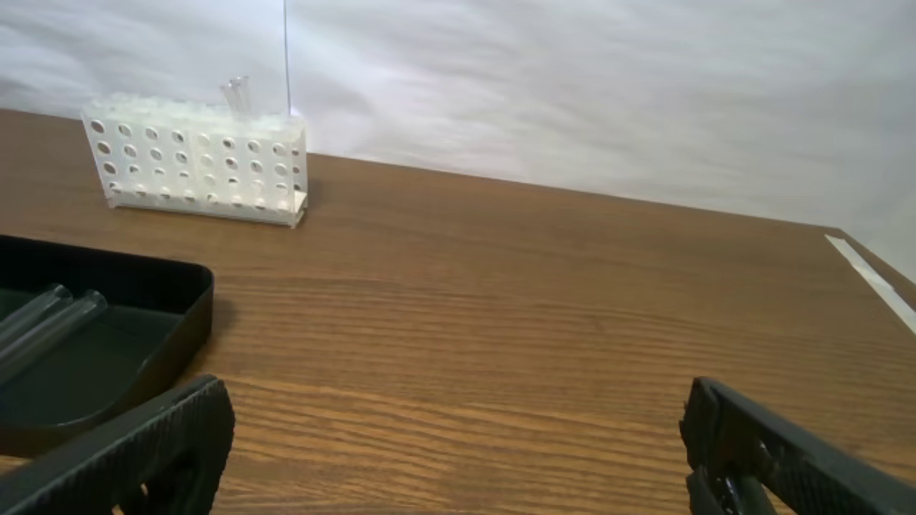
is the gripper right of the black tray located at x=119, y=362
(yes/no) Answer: Yes
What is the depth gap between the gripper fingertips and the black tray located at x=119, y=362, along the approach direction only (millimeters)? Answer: Approximately 128 mm
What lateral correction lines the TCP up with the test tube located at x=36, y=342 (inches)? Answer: Left by 10.8 in
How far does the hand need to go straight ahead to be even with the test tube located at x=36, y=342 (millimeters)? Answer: Approximately 129 mm
